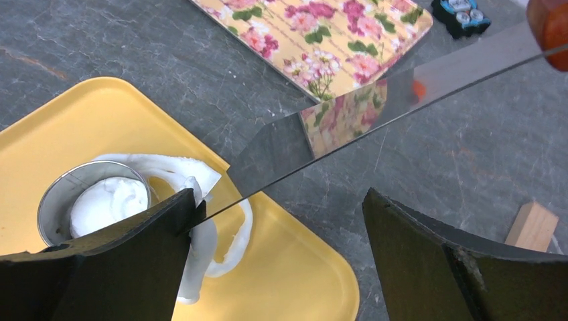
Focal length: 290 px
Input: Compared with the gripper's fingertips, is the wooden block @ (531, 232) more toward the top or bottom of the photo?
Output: bottom
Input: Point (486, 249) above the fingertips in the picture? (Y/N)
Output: N
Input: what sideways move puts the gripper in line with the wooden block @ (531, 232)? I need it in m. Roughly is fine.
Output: right 0.22 m
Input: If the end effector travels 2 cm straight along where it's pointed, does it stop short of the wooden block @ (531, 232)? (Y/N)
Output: Y
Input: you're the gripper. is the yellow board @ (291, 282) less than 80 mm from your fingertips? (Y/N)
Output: N
